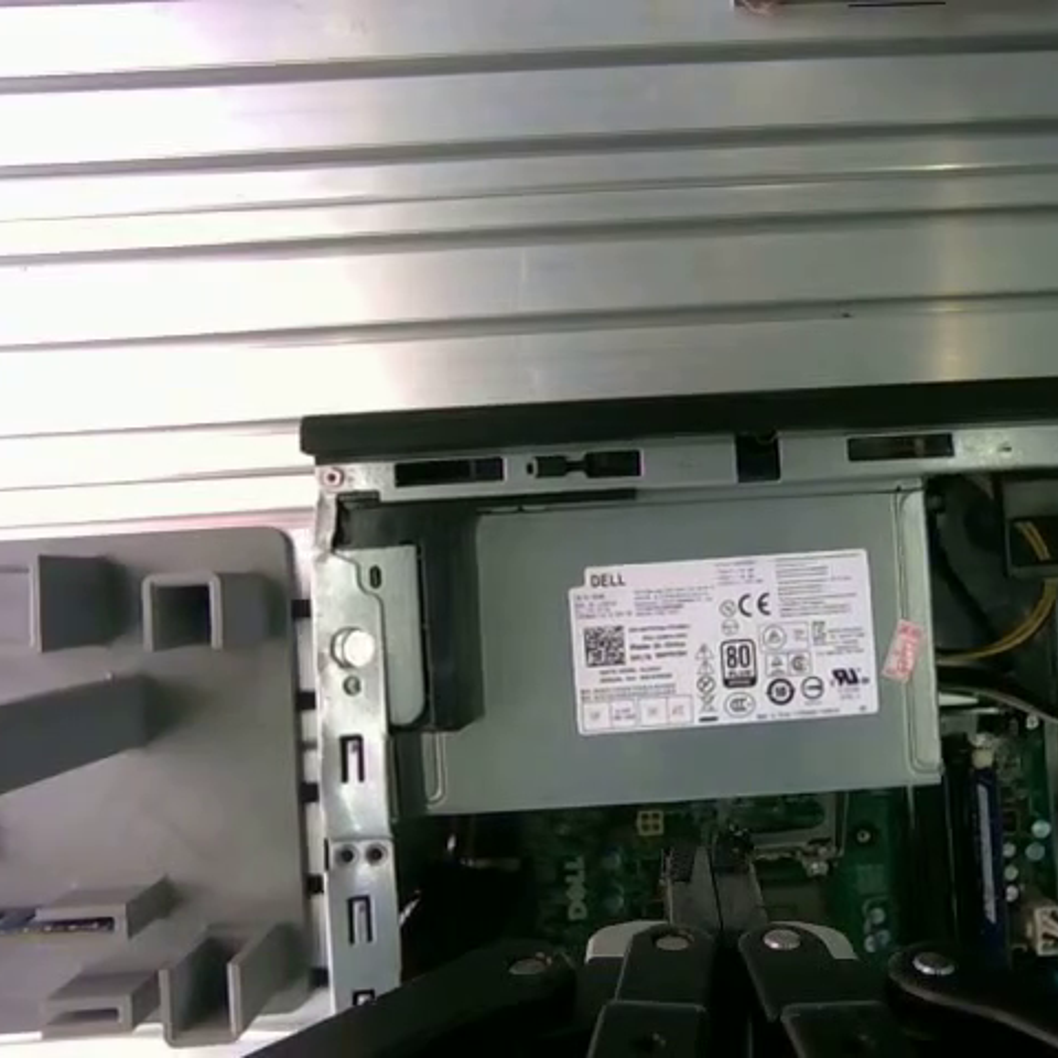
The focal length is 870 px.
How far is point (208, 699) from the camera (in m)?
0.371
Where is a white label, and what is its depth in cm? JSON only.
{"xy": [759, 638], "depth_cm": 22.5}
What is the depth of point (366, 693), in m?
0.209
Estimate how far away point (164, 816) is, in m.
0.368
